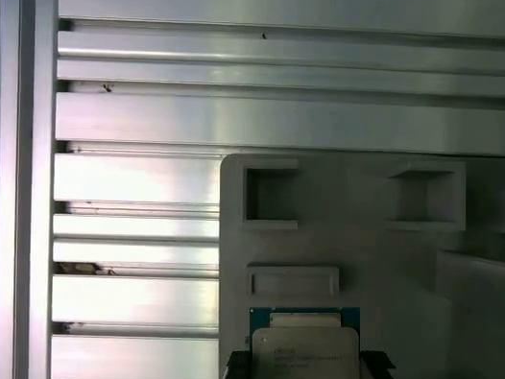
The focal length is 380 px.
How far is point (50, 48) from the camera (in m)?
0.245
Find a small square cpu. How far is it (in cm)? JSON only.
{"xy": [305, 349], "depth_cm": 15.2}
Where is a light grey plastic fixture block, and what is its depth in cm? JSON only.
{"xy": [431, 186], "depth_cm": 23.8}
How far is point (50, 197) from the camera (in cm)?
24.7
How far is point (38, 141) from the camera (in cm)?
24.6
